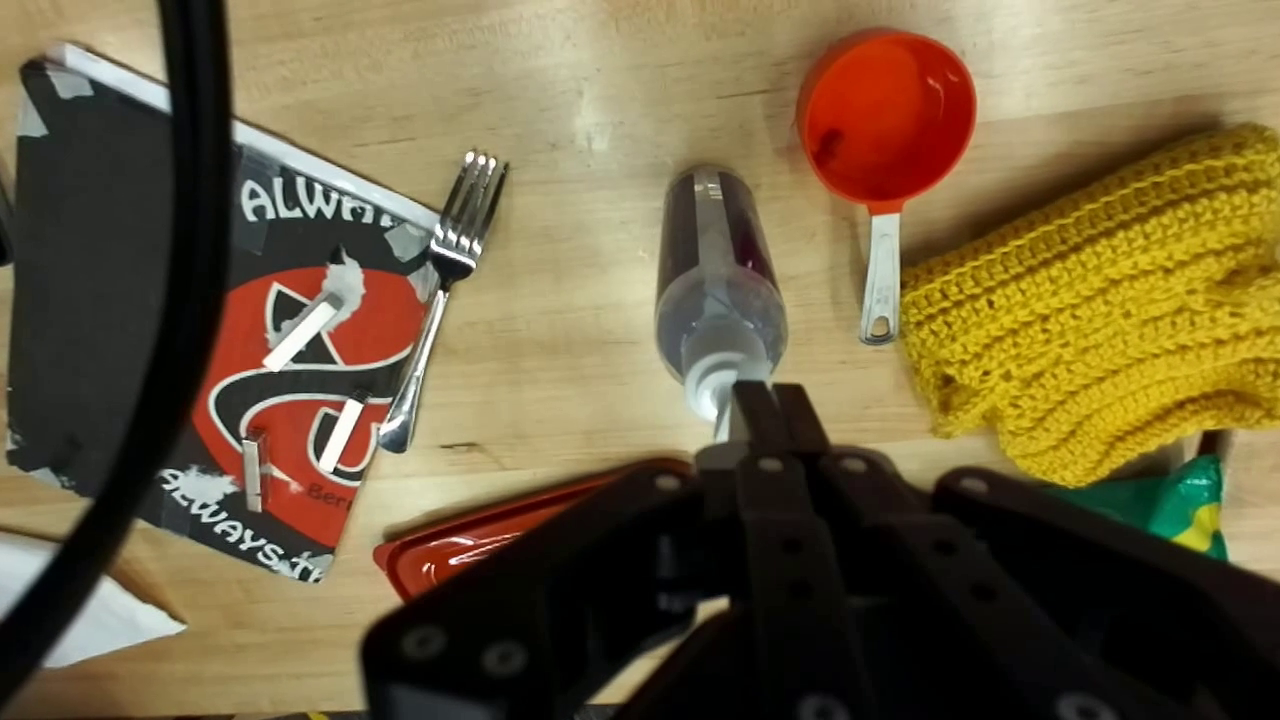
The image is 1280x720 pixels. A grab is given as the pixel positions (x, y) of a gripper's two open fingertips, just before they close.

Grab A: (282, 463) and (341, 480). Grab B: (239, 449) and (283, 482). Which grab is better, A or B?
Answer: B

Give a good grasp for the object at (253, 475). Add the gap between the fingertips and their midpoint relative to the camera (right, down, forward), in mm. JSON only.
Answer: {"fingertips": [[238, 462], [285, 473]], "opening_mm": 32, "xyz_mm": [-248, 69, 478]}

